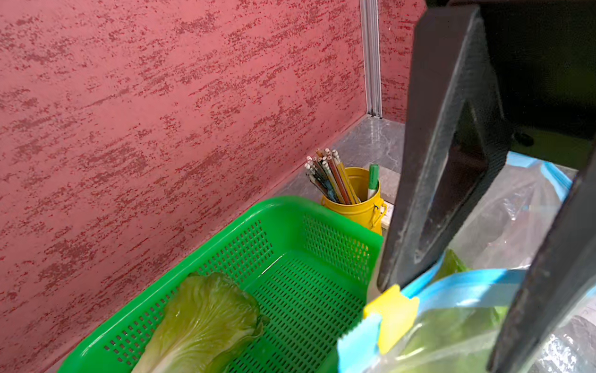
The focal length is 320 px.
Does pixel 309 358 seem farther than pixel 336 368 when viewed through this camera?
Yes

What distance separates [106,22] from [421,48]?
48.5cm

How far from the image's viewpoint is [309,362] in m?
0.417

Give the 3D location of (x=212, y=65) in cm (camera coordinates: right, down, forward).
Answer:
(-13.4, -18.6, 57.7)

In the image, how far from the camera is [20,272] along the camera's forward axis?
18.93 inches

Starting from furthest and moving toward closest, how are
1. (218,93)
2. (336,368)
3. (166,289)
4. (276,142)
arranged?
(276,142) → (218,93) → (166,289) → (336,368)

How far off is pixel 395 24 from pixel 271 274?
0.649 m

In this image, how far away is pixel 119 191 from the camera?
53.4 cm

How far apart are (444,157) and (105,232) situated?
1.844 ft

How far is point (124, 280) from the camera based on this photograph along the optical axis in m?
0.582

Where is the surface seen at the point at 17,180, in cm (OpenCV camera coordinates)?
(-32.7, -0.4, 45.1)

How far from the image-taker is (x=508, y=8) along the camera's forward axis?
79mm

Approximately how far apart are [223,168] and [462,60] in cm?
59.5

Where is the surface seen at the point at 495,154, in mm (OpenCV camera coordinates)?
(75, -11, 110)

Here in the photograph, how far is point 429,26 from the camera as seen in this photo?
3.65 inches

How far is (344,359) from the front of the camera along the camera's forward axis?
7.3 cm

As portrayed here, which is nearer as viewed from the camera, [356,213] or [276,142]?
[356,213]

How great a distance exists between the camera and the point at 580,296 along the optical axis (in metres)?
0.060

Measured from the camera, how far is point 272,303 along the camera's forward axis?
1.643 feet

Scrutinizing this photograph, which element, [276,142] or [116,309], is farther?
[276,142]

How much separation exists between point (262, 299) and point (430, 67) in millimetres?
473

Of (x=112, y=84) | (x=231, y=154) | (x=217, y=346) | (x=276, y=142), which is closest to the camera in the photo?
(x=217, y=346)
